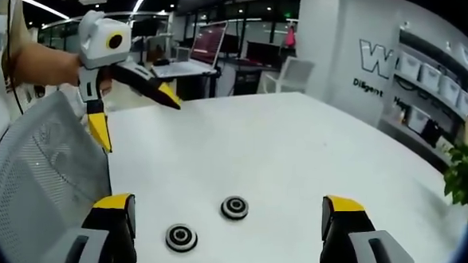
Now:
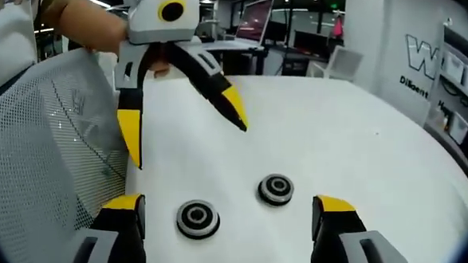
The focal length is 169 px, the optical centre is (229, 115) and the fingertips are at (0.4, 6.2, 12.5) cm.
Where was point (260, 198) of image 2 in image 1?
[223, 215]
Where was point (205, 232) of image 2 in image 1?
[188, 246]
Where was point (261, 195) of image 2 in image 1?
[224, 213]
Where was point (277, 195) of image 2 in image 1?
[235, 212]
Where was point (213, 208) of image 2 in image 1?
[191, 228]
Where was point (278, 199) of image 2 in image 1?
[237, 215]
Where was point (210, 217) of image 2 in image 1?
[190, 236]
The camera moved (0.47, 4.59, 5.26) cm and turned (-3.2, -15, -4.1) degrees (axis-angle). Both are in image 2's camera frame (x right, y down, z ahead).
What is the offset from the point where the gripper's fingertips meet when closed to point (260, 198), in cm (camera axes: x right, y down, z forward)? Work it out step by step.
In image 1: (223, 215)
Lens distortion: too large to triangulate
Depth by eye ≈ 18.7 cm
Right of the camera ≈ 3.8 cm
Down from the camera ≈ 10.2 cm
Offset = (right, down, depth) - fingertips = (3.8, 10.2, 18.7) - (0.4, 6.2, 12.5) = (3.4, 4.0, 6.2) cm
Between the fingers? no
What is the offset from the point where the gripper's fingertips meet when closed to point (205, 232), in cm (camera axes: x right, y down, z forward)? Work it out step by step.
In image 1: (188, 246)
Lens distortion: too large to triangulate
Depth by eye ≈ 12.9 cm
Right of the camera ≈ -2.2 cm
Down from the camera ≈ 10.9 cm
Offset = (right, down, depth) - fingertips = (-2.2, 10.9, 12.9) - (0.4, 6.2, 12.5) = (-2.6, 4.7, 0.4) cm
Between the fingers? no
